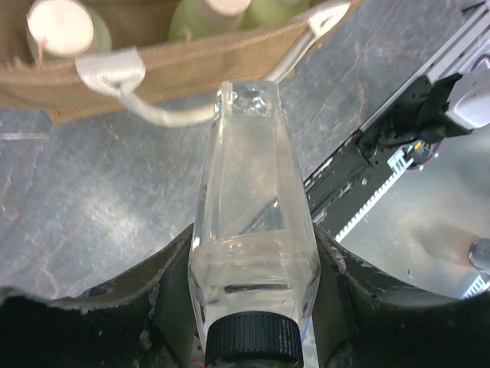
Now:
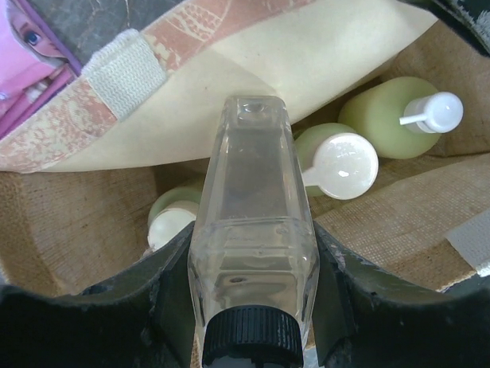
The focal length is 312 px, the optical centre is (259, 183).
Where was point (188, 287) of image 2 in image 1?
on the gripper
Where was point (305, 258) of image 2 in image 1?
moved
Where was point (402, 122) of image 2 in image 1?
out of view
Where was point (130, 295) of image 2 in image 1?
on the gripper
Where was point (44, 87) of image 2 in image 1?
out of view
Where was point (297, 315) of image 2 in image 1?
moved
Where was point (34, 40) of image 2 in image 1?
out of view
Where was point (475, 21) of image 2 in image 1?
out of view
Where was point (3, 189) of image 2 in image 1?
out of view
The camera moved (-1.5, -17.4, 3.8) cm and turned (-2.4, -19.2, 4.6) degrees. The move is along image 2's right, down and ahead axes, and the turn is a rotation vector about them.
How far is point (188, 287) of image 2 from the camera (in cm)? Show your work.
Match in image 1: it moves with the camera, so can't triangulate
Depth ~ 10.0 cm
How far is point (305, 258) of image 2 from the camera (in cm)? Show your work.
Match in image 1: it moved, so can't triangulate
Depth ~ 10.6 cm
